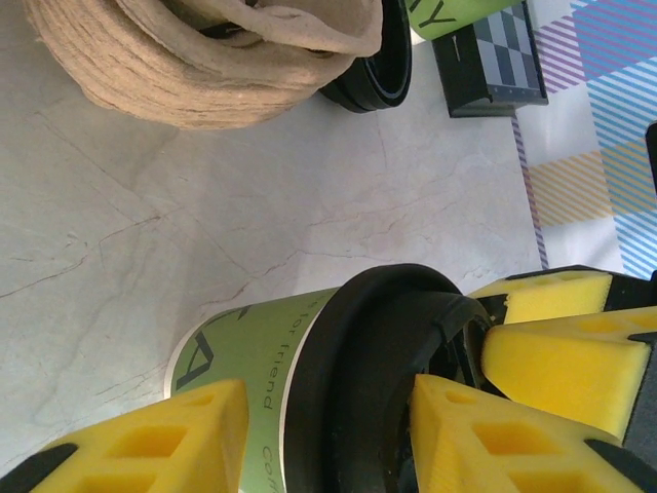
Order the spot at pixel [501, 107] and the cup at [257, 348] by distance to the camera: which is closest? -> the cup at [257, 348]
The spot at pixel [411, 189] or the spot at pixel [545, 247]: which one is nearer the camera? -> the spot at pixel [411, 189]
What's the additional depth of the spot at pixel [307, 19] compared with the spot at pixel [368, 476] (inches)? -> 1.0 in
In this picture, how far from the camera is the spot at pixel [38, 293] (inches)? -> 5.7 in
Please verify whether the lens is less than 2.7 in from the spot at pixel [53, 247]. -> no
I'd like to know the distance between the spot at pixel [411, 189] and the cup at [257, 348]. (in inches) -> 9.3 in
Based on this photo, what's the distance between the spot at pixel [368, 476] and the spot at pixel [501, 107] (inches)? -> 18.1 in
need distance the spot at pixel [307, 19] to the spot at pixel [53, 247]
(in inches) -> 4.8 in
